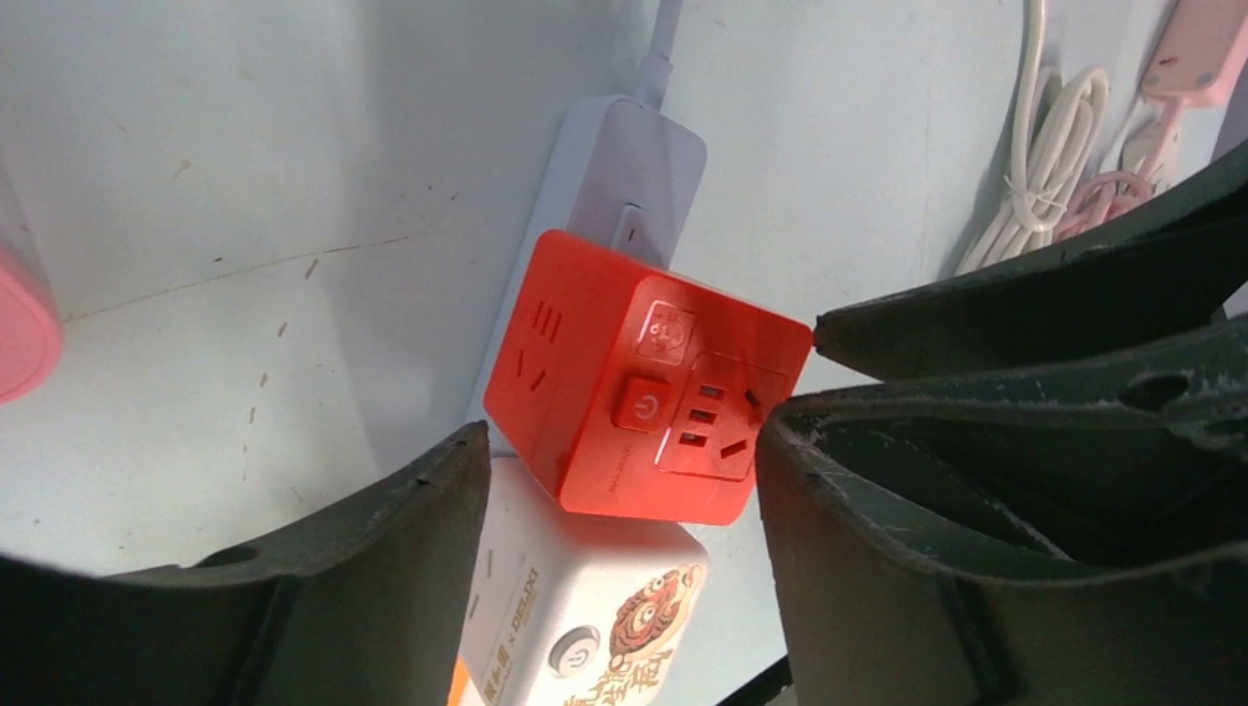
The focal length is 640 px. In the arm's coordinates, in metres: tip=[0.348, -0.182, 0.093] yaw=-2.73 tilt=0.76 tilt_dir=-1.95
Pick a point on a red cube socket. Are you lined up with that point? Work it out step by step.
Red cube socket: pixel (648, 368)
Where the gripper would land if lowered straight down: (621, 434)
Gap right in the image ≈ 0.007 m
Gap up in the image ≈ 0.016 m
Image right, in the arm's axes = (cos(yaw), sin(yaw)) = (cos(-2.73), sin(-2.73)) = (-0.916, -0.400)
Image up, in the arm's axes = (-sin(yaw), cos(yaw)) = (0.400, -0.916)
Move = gap right × image right + gap up × image up = 0.007 × (-0.916, -0.400) + 0.016 × (0.400, -0.916) = (0.000, -0.017) m
New position = tip + move = (0.348, -0.182) + (0.000, -0.017) = (0.348, -0.199) m
Distance to move = √(0.000² + (-0.017)²) = 0.017 m
Lined up (within 0.02 m)? 0.017 < 0.02, so yes
